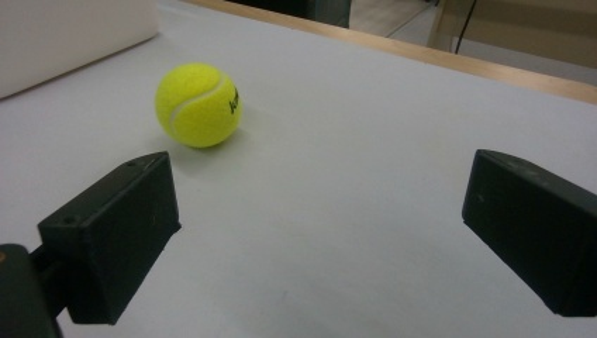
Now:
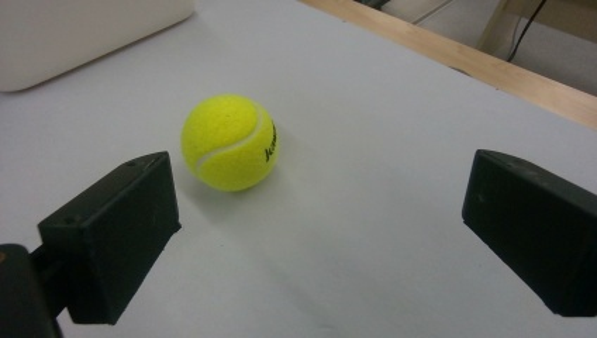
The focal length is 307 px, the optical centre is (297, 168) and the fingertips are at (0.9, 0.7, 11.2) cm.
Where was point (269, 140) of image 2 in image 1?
[232, 94]
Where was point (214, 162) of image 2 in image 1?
[186, 112]
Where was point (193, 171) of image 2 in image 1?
[166, 128]
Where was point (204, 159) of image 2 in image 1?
[177, 111]
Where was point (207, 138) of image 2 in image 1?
[178, 92]
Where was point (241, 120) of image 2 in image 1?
[206, 76]
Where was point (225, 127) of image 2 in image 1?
[193, 81]
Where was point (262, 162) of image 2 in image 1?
[227, 113]
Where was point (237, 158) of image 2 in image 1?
[205, 107]
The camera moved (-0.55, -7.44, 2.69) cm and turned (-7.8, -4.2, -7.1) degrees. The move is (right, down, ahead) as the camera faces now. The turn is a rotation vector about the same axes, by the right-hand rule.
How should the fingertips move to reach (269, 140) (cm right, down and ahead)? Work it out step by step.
In image 1: (232, 94)
Lens distortion: small
With the camera's turn undone = (232, 94) rotated by (7.8, 4.2, 7.1) degrees = (265, 43)
Disparity in y = 43 - 140 = -97 px
Pixels from centre = 43 - 168 = -125 px
Depth = (focal length * move down - pixels from centre * move ahead) / disparity = (307 * (-7.44) - (-125) * 2.69) / (-97) = (-2284.08 - (-336.25)) / (-97) = -1947.83 / (-97) = 20.1 cm
Right of the camera = (x - centre x) * depth / focal length = (269 - 297) * 20.1 / 307 = -1.8 cm
Down from the camera = (y - centre y) * depth / focal length = (140 - 168) * 20.1 / 307 = -1.8 cm
From the fingertips = (right, down, depth) - fingertips = (-1.8, -1.8, 20.1) - (0.9, 0.7, 11.2) = (-2.7, -2.5, 8.9) cm
Would closing now pinch that exact spot? no
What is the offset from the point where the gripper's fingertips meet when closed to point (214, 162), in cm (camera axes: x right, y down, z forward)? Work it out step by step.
In image 1: (186, 112)
Lens distortion: small
With the camera's turn undone = (186, 112) rotated by (7.8, 4.2, 7.1) degrees = (218, 57)
Disparity in y = 57 - 162 = -105 px
Pixels from centre = 57 - 168 = -111 px
Depth = (focal length * move down - pixels from centre * move ahead) / disparity = (307 * (-7.44) - (-111) * 2.69) / (-105) = (-2284.08 - (-298.59)) / (-105) = -1985.49 / (-105) = 18.9 cm
Right of the camera = (x - centre x) * depth / focal length = (214 - 297) * 18.9 / 307 = -5.1 cm
Down from the camera = (y - centre y) * depth / focal length = (162 - 168) * 18.9 / 307 = -0.4 cm
From the fingertips = (right, down, depth) - fingertips = (-5.1, -0.4, 18.9) - (0.9, 0.7, 11.2) = (-6.0, -1.1, 7.7) cm
Would closing now pinch that exact spot? no
